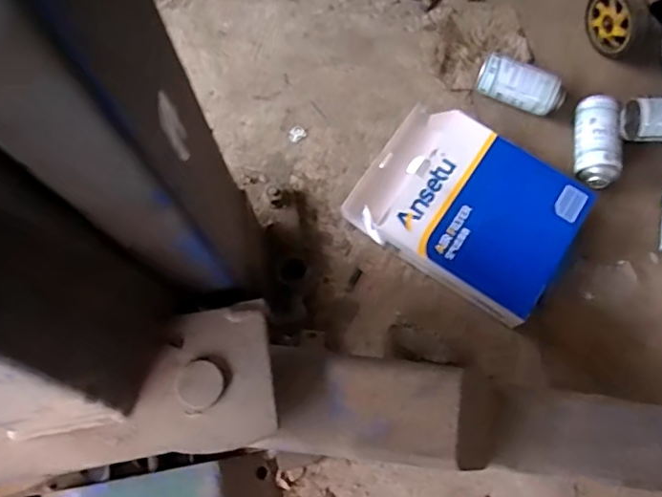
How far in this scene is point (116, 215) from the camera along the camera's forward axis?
13.33 inches

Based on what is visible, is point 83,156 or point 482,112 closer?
point 83,156

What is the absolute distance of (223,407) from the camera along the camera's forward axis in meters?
0.51

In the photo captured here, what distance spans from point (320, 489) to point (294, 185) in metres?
0.42

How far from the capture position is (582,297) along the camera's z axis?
76.5 centimetres

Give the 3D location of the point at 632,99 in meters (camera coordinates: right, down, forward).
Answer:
(0.471, -0.232, 0.814)

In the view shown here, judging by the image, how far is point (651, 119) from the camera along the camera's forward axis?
78.6 cm

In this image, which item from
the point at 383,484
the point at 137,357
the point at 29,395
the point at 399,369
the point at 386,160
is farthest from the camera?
the point at 386,160

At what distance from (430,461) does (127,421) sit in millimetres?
283

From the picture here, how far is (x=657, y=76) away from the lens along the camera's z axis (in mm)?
813

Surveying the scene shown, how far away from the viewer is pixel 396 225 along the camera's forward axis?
74.6 cm

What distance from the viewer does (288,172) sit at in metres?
0.82

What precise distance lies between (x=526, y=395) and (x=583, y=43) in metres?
0.59

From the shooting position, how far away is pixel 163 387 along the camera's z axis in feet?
1.67

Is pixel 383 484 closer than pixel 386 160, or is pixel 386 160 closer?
pixel 383 484

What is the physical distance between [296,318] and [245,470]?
211 mm

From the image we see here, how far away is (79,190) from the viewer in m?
0.30

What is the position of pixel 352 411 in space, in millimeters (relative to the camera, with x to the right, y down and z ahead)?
(21, 160, 533)

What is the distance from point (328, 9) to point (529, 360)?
0.64 meters

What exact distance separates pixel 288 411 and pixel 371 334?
10.10 inches

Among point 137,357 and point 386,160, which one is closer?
point 137,357

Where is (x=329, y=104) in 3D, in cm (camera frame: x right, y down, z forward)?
(-0.2, -22.7, 85.7)

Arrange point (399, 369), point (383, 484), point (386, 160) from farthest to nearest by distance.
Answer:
point (386, 160), point (383, 484), point (399, 369)
